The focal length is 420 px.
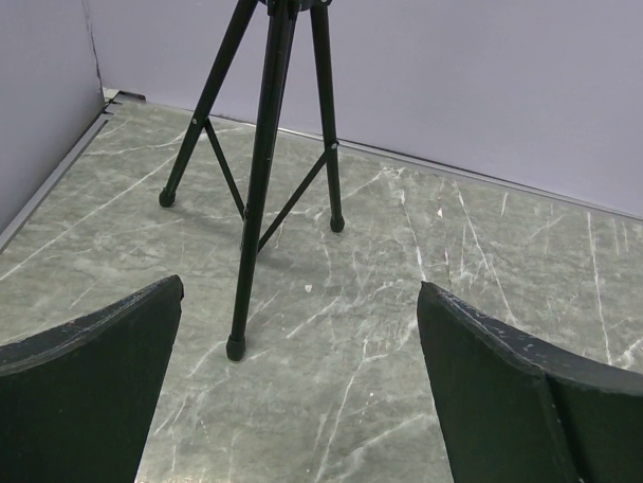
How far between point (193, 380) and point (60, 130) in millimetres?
407

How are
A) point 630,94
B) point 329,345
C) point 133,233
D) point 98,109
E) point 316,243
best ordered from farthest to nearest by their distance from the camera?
point 98,109
point 630,94
point 316,243
point 133,233
point 329,345

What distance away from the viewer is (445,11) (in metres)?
0.543

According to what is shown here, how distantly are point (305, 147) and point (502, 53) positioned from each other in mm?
309

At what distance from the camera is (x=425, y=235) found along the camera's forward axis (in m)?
0.578

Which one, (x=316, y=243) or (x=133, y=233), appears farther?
(x=316, y=243)

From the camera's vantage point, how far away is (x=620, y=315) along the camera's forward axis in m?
0.560

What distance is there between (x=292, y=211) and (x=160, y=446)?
314mm

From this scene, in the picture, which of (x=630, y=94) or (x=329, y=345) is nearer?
(x=329, y=345)

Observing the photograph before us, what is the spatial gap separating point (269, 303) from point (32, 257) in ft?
0.835

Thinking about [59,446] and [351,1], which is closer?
[59,446]

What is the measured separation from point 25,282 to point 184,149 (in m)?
0.208

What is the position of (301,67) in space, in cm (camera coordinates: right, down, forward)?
(-2.9, -25.7, 60.8)

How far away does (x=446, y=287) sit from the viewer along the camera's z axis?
1.724 feet

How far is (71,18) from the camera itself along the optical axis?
0.535 meters

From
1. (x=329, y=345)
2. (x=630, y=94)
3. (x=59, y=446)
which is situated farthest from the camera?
(x=630, y=94)

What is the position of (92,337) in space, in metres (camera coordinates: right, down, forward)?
(-0.051, 0.021, 0.091)

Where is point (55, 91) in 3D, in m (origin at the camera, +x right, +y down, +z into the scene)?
(-0.349, -0.196, 0.531)

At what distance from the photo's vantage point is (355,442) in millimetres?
380

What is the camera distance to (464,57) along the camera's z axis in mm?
582

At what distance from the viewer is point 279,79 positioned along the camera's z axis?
291mm

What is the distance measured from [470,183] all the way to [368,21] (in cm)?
29.6

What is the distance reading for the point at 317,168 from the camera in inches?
16.61
